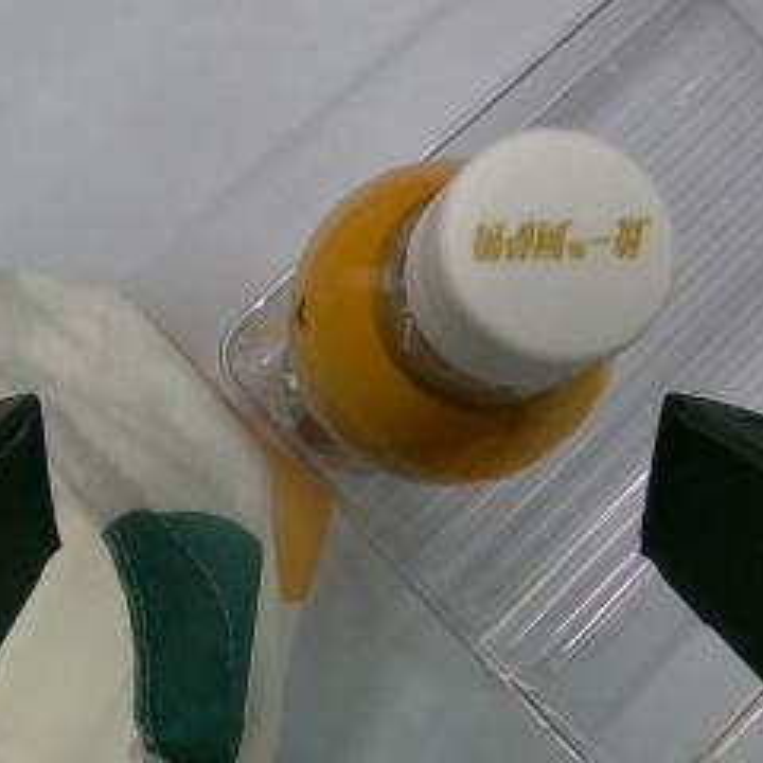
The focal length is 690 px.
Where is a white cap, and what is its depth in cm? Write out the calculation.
Location: (538, 249)
Edge pixels: (417, 322), (655, 194)
Size in pixels = sqrt((655 - 417)^2 + (322 - 194)^2) = 270 px
Real size: about 3.1 cm
Distance from the camera = focal length * real size / size in pixels = 690 * 3.1 / 270 = 7.9 cm
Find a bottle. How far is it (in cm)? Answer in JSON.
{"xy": [484, 278], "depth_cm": 7.9}
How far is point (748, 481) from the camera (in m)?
0.077
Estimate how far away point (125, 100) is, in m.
0.257
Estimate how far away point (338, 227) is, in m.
0.118
